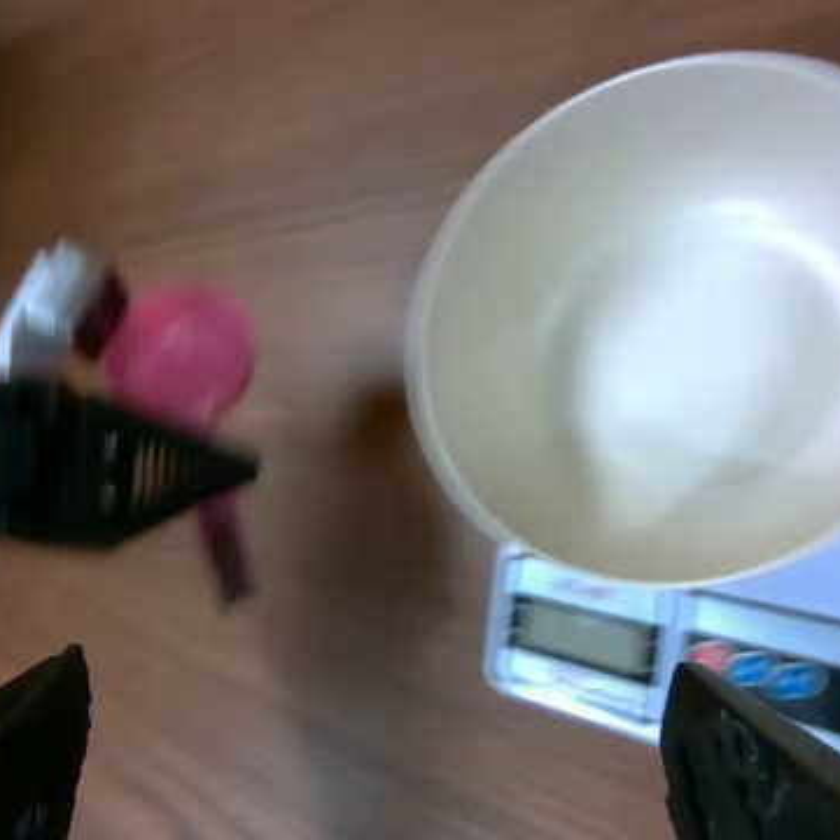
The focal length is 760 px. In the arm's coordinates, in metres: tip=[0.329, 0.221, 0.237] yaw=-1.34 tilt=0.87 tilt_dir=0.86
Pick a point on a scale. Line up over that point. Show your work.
Scale: at (813, 631)
Where the gripper would land: (734, 639)
Error right in the picture ≈ 0.026 m
Error up in the picture ≈ 0.003 m
Picture right, in the arm's axes = (cos(yaw), sin(yaw)) = (cos(-1.34), sin(-1.34)) = (0.229, -0.973)
Picture up, in the arm's axes = (-sin(yaw), cos(yaw)) = (0.973, 0.229)
Move = error right × picture right + error up × picture up = 0.026 × (0.229, -0.973) + 0.003 × (0.973, 0.229) = (0.009, -0.025) m
New position = tip + move = (0.329, 0.221) + (0.009, -0.025) = (0.338, 0.196) m
Length of the move = √(0.009² + (-0.025)²) = 0.027 m
Lined up already (within 0.02 m)? 0.027 ≥ 0.02, so no
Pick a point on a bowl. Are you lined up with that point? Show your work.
Bowl: at (703, 327)
Where the gripper would land: (734, 639)
Error right in the picture ≈ 0.003 m
Error up in the picture ≈ 0.114 m
Picture right, in the arm's axes = (cos(yaw), sin(yaw)) = (cos(-1.34), sin(-1.34)) = (0.229, -0.973)
Picture up, in the arm's axes = (-sin(yaw), cos(yaw)) = (0.973, 0.229)
Move = error right × picture right + error up × picture up = 0.003 × (0.229, -0.973) + 0.114 × (0.973, 0.229) = (0.112, 0.023) m
New position = tip + move = (0.329, 0.221) + (0.112, 0.023) = (0.441, 0.244) m
Length of the move = √(0.112² + 0.023²) = 0.114 m
Lined up (within 0.02 m)? 0.114 ≥ 0.02, so no
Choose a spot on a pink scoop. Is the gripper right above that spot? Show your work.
Pink scoop: at (180, 351)
Where the gripper would land: (734, 639)
Error right in the picture ≈ -0.212 m
Error up in the picture ≈ 0.126 m
Picture right, in the arm's axes = (cos(yaw), sin(yaw)) = (cos(-1.34), sin(-1.34)) = (0.229, -0.973)
Picture up, in the arm's axes = (-sin(yaw), cos(yaw)) = (0.973, 0.229)
Move = error right × picture right + error up × picture up = -0.212 × (0.229, -0.973) + 0.126 × (0.973, 0.229) = (0.074, 0.235) m
New position = tip + move = (0.329, 0.221) + (0.074, 0.235) = (0.403, 0.456) m
Length of the move = √(0.074² + 0.235²) = 0.246 m
Lined up (within 0.02 m)? 0.246 ≥ 0.02, so no
